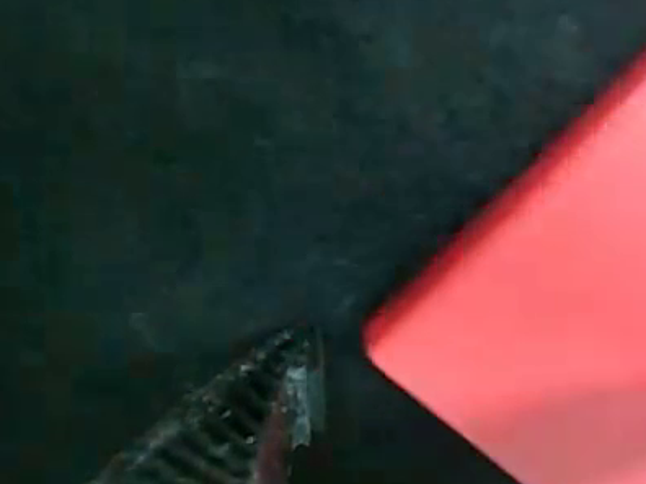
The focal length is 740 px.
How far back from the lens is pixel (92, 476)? approx. 13.3 centimeters
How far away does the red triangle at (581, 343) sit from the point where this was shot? approx. 12.2 centimeters
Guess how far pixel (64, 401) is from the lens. approx. 12.6 centimeters
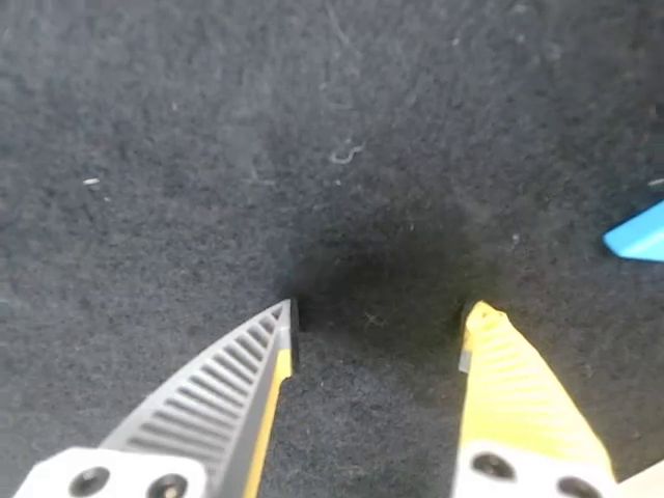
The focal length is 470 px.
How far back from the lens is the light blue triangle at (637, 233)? approx. 9.1 centimeters
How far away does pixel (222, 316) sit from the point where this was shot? approx. 11.6 centimeters
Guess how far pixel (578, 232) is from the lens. approx. 9.8 centimeters
